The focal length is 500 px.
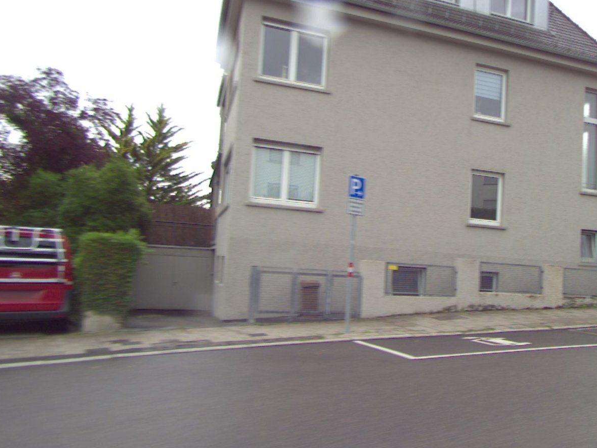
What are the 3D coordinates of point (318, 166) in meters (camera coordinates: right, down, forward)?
(0.54, -1.45, 13.04)

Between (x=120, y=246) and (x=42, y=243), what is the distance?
129cm

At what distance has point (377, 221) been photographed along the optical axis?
43.5 feet

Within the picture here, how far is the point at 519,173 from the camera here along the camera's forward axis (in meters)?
14.3

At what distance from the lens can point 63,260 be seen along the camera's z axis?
9.64 metres

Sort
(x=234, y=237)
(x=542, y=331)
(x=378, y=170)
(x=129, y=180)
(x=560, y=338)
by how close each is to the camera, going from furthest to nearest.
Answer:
(x=129, y=180), (x=378, y=170), (x=234, y=237), (x=542, y=331), (x=560, y=338)

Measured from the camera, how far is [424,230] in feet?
44.6

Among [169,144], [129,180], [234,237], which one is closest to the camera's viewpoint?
[234,237]

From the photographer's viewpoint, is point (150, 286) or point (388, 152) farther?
point (150, 286)

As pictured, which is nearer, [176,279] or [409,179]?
[409,179]

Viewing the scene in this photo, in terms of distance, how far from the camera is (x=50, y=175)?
54.7 ft

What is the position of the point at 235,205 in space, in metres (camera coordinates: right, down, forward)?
(-1.51, -0.43, 12.44)

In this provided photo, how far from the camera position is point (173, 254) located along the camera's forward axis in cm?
1984

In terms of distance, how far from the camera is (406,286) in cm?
1231

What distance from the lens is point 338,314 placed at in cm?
1161

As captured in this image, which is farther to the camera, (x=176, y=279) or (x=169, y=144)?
(x=169, y=144)

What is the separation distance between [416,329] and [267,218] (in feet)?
15.9

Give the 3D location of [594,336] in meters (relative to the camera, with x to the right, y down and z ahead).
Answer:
(5.54, 2.02, 8.67)

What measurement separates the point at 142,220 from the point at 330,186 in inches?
365

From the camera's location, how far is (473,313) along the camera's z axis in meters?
11.5

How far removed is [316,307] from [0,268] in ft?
20.0

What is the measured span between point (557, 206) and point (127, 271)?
1228cm

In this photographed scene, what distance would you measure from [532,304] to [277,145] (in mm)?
8162
